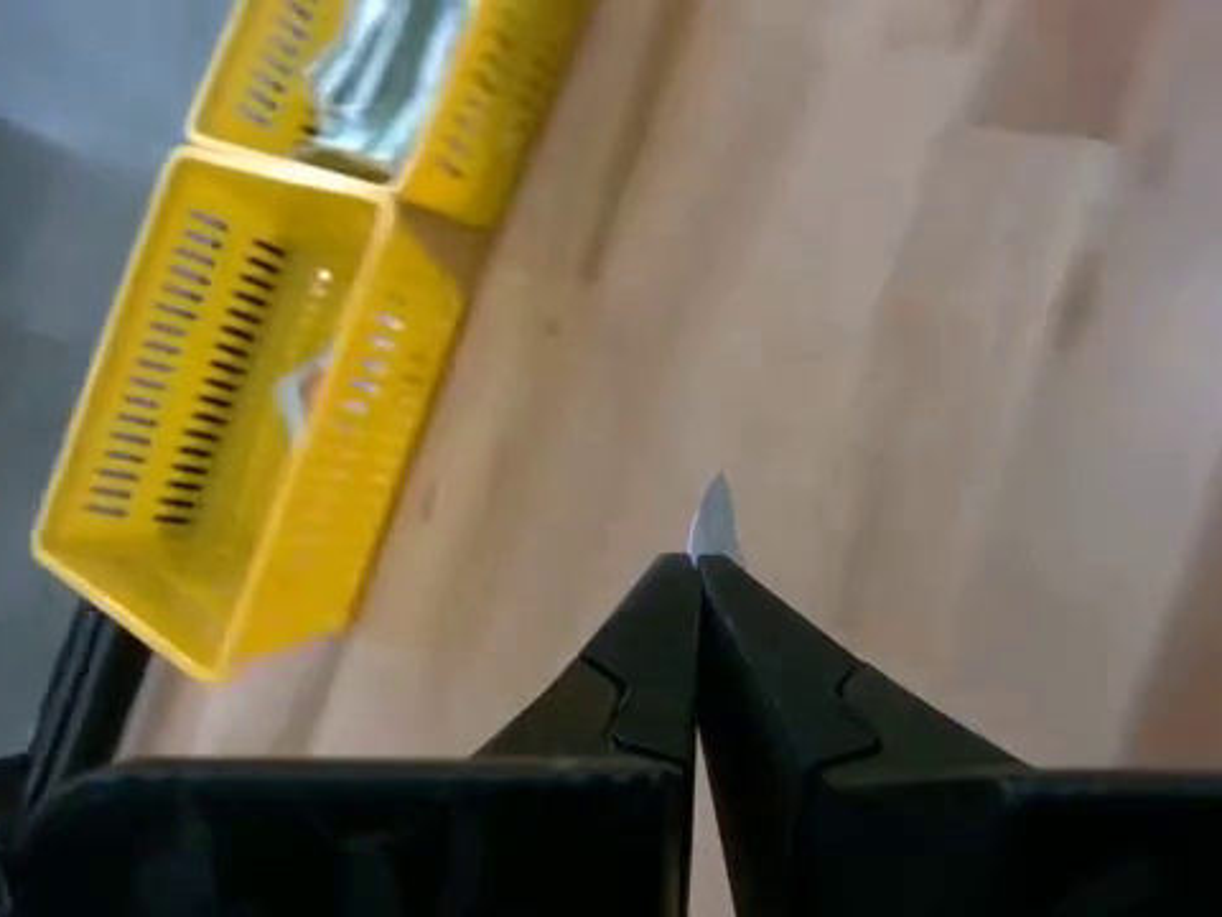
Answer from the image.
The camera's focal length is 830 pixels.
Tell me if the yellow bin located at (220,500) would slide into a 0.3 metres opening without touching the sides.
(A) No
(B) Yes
B
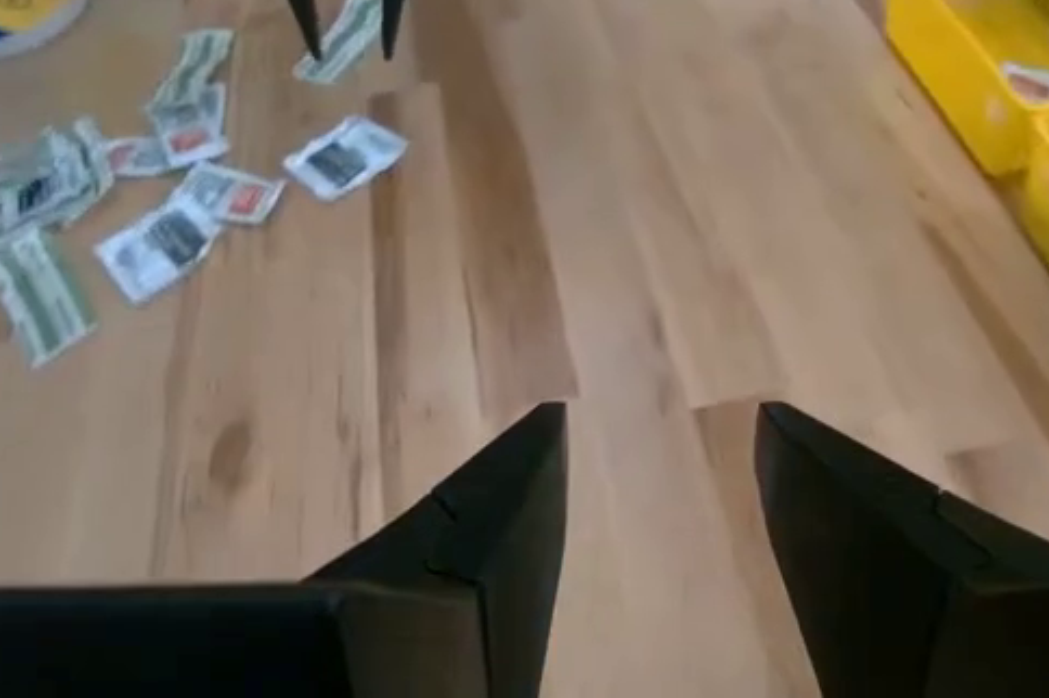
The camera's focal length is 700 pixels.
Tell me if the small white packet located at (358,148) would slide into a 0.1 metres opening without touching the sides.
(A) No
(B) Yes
B
